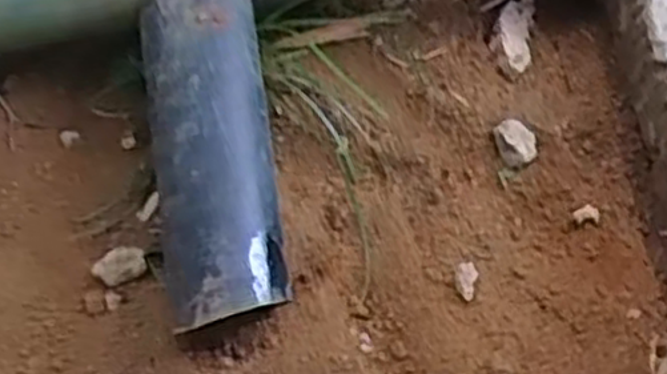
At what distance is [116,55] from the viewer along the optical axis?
2.186ft

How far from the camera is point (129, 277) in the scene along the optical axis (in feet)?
2.024

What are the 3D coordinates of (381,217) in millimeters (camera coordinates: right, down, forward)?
(33, 21, 643)

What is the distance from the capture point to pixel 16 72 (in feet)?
2.217

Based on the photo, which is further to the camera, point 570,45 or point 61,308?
point 570,45

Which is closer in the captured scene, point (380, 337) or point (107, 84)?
point (380, 337)

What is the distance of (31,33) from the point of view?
65.4 centimetres

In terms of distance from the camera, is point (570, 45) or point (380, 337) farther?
point (570, 45)

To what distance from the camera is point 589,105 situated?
2.176 ft

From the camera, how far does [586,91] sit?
26.30 inches

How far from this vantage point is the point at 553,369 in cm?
59.1

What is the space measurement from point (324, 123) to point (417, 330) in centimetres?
15.7

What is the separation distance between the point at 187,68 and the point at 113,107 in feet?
0.295

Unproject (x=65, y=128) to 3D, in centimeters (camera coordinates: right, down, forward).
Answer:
(-17.7, -3.9, 67.3)

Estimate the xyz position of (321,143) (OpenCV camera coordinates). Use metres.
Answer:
(-0.007, -0.030, 0.657)

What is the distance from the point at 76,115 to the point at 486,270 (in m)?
0.296

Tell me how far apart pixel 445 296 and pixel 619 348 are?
11.8cm

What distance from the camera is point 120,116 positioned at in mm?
662

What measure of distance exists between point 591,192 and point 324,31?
217mm

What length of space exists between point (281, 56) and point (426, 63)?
0.103 m

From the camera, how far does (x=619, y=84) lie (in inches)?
26.11
